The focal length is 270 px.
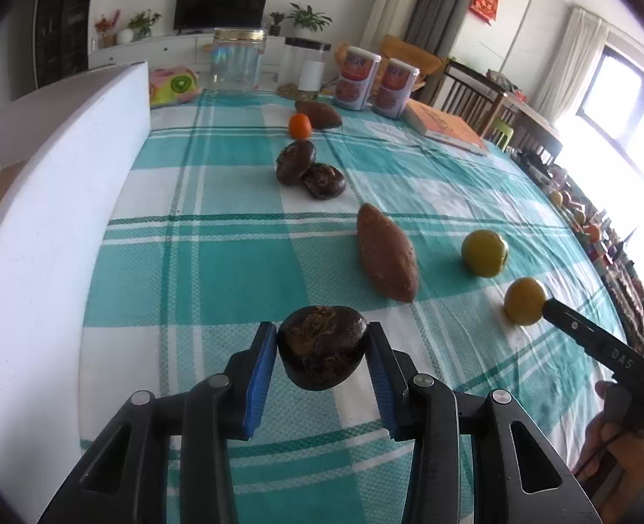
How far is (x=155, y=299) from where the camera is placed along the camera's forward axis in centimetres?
15.3

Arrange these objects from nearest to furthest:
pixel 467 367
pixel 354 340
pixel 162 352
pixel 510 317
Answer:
pixel 354 340, pixel 162 352, pixel 467 367, pixel 510 317

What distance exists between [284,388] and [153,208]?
0.180m

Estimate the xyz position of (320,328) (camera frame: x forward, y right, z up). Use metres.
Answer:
(0.112, -0.001, -0.028)

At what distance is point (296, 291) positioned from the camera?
18.5cm

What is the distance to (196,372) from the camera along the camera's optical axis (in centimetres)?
13.5

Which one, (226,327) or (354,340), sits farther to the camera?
(226,327)

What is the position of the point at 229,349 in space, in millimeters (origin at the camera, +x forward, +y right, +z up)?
(149, -55, -52)

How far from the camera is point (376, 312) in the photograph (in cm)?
19.1

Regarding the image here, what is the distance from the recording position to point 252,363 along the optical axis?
8.4 cm

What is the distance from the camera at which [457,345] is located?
0.618 feet

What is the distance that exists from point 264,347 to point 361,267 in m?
0.132

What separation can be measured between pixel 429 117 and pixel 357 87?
183 millimetres

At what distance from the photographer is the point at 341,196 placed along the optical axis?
265 millimetres

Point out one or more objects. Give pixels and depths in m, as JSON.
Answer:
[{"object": "sweet potato", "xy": [386, 253], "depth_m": 0.186}]

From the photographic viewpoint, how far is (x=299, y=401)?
0.141 m

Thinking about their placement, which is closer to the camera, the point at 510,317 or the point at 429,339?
the point at 429,339

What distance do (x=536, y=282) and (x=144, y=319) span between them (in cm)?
32.7
